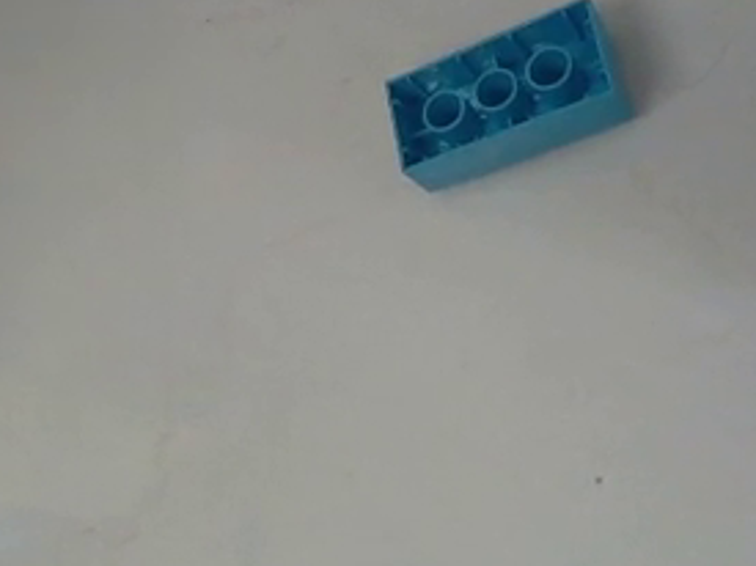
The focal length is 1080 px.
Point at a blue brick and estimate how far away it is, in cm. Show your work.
Position in the image: (531, 89)
Endpoints: (481, 43), (527, 157)
Size in the image = √((527 − 481)² + (157 − 43)²) = 123 px
Physical size ≈ 3.6 cm
Distance from the camera = focal length × physical size / size in the image = 1080 × 3.6 / 123 = 31.6 cm
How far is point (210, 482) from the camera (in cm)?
35.4
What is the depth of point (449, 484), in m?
0.309
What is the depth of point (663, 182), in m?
0.296
